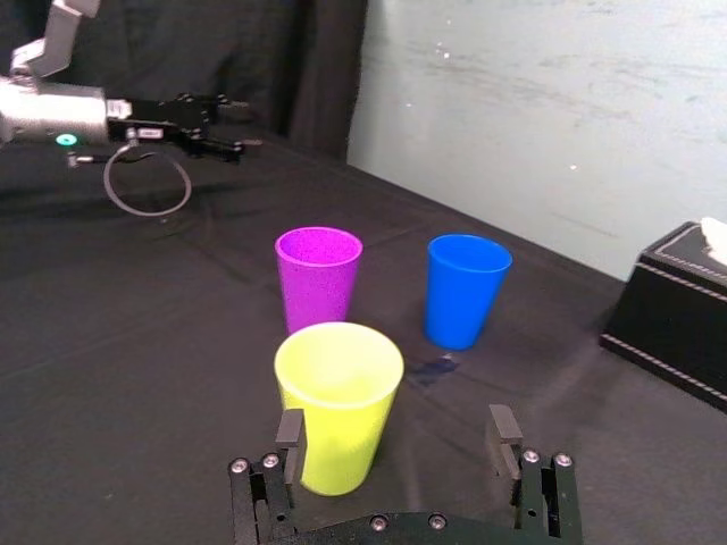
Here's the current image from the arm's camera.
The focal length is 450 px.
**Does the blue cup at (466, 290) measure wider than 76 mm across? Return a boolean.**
False

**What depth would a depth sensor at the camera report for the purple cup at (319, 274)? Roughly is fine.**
314 mm.

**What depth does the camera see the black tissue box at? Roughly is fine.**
345 mm.

